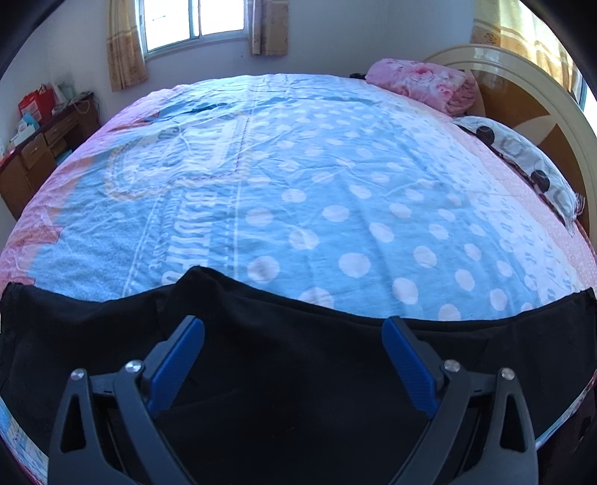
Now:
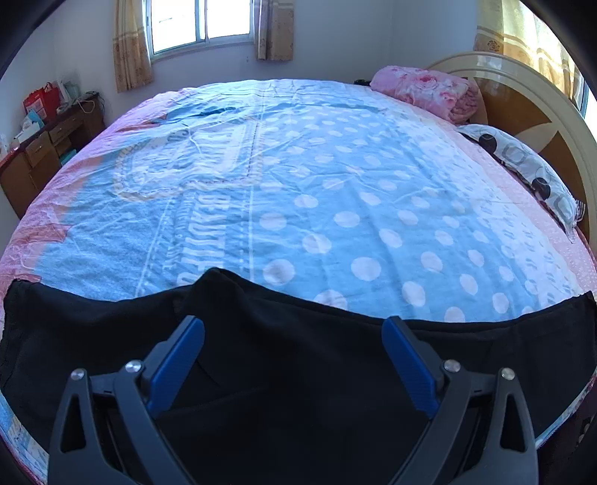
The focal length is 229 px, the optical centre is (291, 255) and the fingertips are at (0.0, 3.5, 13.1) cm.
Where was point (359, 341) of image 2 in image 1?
[345, 341]
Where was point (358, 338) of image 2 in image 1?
[344, 338]
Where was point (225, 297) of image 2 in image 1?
[206, 296]
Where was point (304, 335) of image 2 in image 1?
[287, 335]
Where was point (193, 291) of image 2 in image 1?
[174, 290]
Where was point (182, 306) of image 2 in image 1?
[163, 306]
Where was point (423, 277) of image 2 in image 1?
[416, 272]
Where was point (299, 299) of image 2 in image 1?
[283, 298]
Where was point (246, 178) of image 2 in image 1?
[233, 174]
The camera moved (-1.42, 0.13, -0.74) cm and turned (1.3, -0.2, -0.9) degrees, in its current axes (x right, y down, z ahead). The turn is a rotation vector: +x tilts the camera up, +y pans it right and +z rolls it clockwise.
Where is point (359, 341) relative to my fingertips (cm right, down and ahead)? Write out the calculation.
In image 1: (345, 341)
Lens distortion: too large to triangulate
Depth by eye ≈ 17.2 cm
Right of the camera ≈ 5.5 cm
Down from the camera ≈ 7.0 cm
From the fingertips = (right, down, depth) - fingertips = (5.5, 7.0, 17.2) - (0.0, 3.5, 13.1) = (5.5, 3.5, 4.1) cm
Between the fingers? no
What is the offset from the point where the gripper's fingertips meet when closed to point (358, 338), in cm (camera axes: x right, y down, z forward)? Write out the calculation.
In image 1: (344, 338)
Lens distortion: too large to triangulate
Depth by eye ≈ 17.4 cm
Right of the camera ≈ 5.5 cm
Down from the camera ≈ 6.8 cm
From the fingertips = (right, down, depth) - fingertips = (5.5, 6.8, 17.4) - (0.0, 3.5, 13.1) = (5.5, 3.3, 4.3) cm
Between the fingers? no
